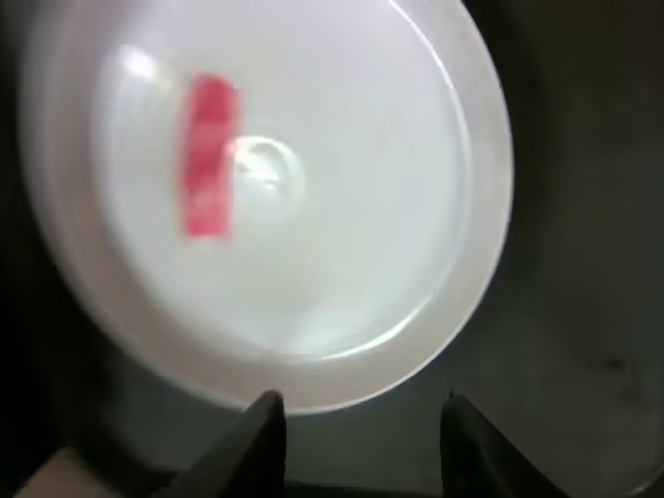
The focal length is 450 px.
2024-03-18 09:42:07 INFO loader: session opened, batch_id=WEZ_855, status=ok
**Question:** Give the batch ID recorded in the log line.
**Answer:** The batch ID is WEZ_855.

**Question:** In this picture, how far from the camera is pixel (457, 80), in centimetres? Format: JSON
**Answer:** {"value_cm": 14.9}

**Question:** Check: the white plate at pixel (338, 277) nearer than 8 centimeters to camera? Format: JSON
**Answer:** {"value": false}

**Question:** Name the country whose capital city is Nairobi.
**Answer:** Kenya

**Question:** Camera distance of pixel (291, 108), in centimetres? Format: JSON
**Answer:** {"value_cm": 17.1}

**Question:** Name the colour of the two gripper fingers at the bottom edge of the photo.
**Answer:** The gripper fingers are black.

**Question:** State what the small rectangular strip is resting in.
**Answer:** The strip is resting in a round white dish.

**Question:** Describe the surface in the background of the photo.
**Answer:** A dark, plain surface

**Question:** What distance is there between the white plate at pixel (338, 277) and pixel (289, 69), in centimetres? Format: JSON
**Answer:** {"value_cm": 8.2}

